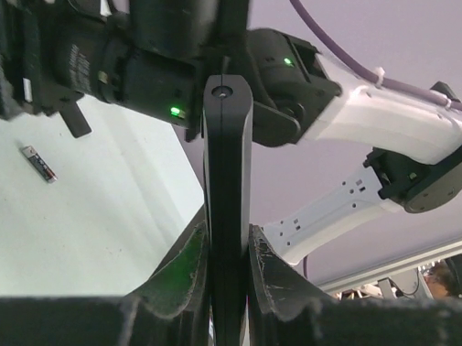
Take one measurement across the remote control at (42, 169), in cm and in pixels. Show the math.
Real size ~ 4.3 cm
Endpoints: (25, 147), (53, 182)
Size in pixels = sqrt((53 - 25)**2 + (182 - 147)**2) = 45 px
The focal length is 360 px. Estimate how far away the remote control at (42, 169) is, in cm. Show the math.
Depth = focal length * real size / size in pixels = 360 * 4.3 / 45 = 34.4 cm
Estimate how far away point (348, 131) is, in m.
0.310
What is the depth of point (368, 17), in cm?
73.0
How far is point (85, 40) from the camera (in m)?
0.234
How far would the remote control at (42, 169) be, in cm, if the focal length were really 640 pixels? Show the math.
Depth = focal length * real size / size in pixels = 640 * 4.3 / 45 = 61.2 cm
